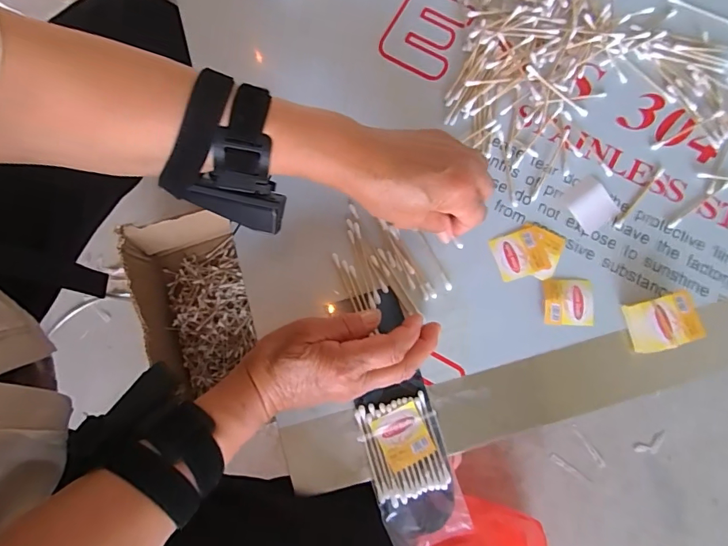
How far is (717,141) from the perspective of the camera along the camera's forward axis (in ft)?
1.337

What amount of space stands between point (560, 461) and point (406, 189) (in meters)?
0.705

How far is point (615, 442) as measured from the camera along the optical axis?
0.802 m

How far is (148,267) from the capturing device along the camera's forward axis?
0.763 meters

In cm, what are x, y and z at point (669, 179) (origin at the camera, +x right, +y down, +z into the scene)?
(27.9, -8.5, 40.5)

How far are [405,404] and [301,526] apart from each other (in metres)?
0.120

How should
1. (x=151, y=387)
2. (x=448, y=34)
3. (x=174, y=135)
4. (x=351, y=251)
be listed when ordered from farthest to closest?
(x=448, y=34) > (x=351, y=251) > (x=151, y=387) > (x=174, y=135)

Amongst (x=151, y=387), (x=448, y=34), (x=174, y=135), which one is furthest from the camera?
(x=448, y=34)

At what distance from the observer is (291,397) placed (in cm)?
32.6

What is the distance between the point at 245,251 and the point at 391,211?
0.145m

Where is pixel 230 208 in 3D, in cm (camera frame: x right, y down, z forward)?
(-9.7, -4.6, 32.2)

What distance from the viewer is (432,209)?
1.030 ft

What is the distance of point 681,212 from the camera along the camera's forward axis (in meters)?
0.397

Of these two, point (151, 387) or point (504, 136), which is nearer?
point (151, 387)

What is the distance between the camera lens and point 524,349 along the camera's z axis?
0.378 meters

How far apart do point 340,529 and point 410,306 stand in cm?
18.1

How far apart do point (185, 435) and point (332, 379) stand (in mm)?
100

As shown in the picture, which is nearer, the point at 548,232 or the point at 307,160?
the point at 307,160

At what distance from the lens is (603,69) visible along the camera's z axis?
42.1cm

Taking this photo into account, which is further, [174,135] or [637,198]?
[637,198]

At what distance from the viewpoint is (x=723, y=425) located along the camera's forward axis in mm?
793

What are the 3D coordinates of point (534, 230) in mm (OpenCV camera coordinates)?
(152, -38, 395)

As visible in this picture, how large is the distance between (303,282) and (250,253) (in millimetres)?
53
